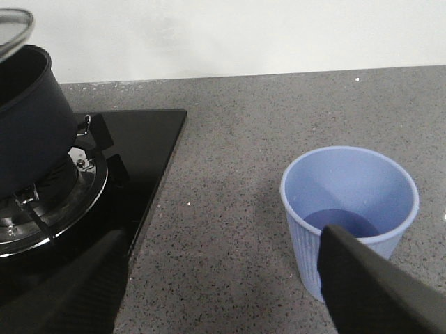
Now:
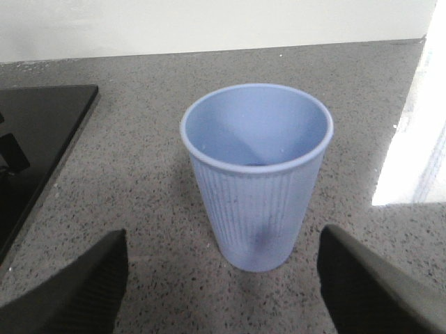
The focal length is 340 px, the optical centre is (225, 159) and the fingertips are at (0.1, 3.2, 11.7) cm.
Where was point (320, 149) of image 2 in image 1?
[405, 226]
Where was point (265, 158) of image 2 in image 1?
[347, 207]
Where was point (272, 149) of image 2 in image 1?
[356, 200]
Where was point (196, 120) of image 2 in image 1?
[293, 176]
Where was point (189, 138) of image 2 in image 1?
[286, 192]
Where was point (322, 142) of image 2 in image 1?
[407, 219]
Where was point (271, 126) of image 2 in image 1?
[356, 182]
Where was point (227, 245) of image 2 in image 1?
[310, 281]
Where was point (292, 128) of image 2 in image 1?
[376, 187]
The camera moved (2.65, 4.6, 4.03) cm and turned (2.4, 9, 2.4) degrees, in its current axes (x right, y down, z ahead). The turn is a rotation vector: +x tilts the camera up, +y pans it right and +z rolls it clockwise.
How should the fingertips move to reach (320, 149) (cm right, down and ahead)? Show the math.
In image 1: (405, 226)
Lens distortion: small
With the camera's turn undone = (405, 226) rotated by (-2.4, -9, -2.4) degrees = (345, 230)
Disparity in y = 230 - 149 = 81 px
Pixels from centre = 230 - 159 = 71 px
Depth = (focal length * move down - pixels from centre * move ahead) / disparity = (340 * 4.6 - 71 * 4.03) / 81 = (1564 - 286.13) / 81 = 1277.87 / 81 = 15.8 cm
Right of the camera = (x - centre x) * depth / focal length = (320 - 225) * 15.8 / 340 = 4.4 cm
Down from the camera = (y - centre y) * depth / focal length = (149 - 159) * 15.8 / 340 = -0.5 cm
From the fingertips = (right, down, depth) - fingertips = (4.4, -0.5, 15.8) - (0.1, 3.2, 11.7) = (4.3, -3.7, 4.1) cm
Would the fingertips close on that exact spot? no
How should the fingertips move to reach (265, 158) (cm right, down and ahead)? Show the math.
In image 1: (347, 207)
Lens distortion: small
With the camera's turn undone = (347, 207) rotated by (-2.4, -9, -2.4) degrees = (292, 215)
Disparity in y = 215 - 158 = 57 px
Pixels from centre = 215 - 159 = 56 px
Depth = (focal length * move down - pixels from centre * move ahead) / disparity = (340 * 4.6 - 56 * 4.03) / 57 = (1564 - 225.68) / 57 = 1338.32 / 57 = 23.5 cm
Right of the camera = (x - centre x) * depth / focal length = (265 - 225) * 23.5 / 340 = 2.8 cm
Down from the camera = (y - centre y) * depth / focal length = (158 - 159) * 23.5 / 340 = -0.1 cm
From the fingertips = (right, down, depth) - fingertips = (2.8, -0.1, 23.5) - (0.1, 3.2, 11.7) = (2.7, -3.3, 11.8) cm
Would the fingertips close on that exact spot? no
